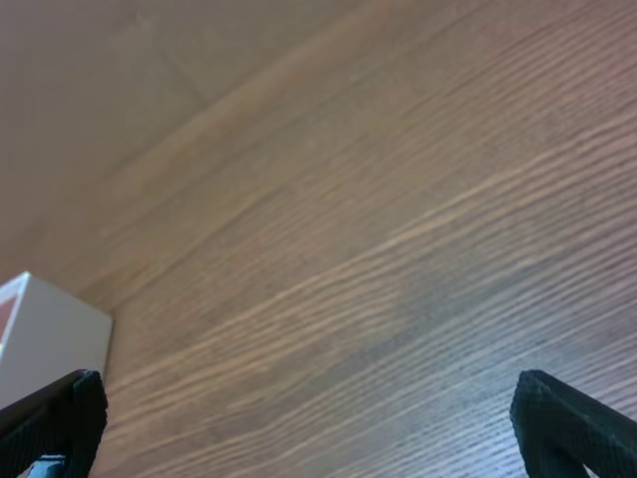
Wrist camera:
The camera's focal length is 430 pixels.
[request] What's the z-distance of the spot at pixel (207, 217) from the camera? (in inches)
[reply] 17.1
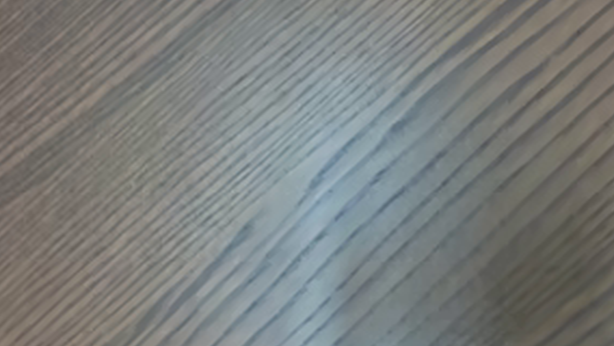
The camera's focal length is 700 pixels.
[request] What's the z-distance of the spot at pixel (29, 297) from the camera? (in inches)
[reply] 13.5
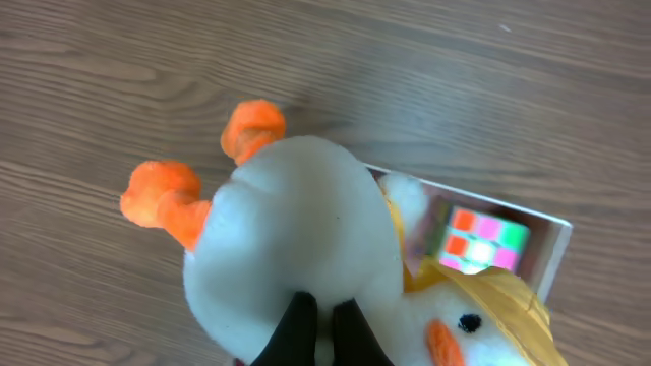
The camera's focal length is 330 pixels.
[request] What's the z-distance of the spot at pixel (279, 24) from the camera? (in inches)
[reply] 11.7
